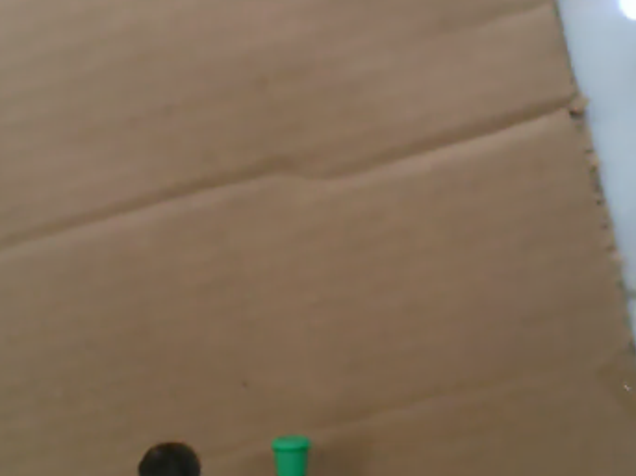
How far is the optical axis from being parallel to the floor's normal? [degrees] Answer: 14
